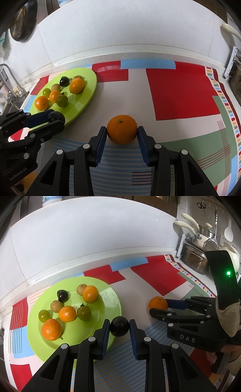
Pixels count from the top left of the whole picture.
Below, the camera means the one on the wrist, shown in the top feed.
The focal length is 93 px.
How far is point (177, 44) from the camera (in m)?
0.193
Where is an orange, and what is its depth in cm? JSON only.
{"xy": [122, 131], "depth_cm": 10.4}
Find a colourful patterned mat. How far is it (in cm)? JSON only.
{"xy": [177, 93], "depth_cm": 17.0}
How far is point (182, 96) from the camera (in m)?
0.163
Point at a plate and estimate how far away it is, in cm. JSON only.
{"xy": [88, 78], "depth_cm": 20.7}
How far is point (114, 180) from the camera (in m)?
0.091
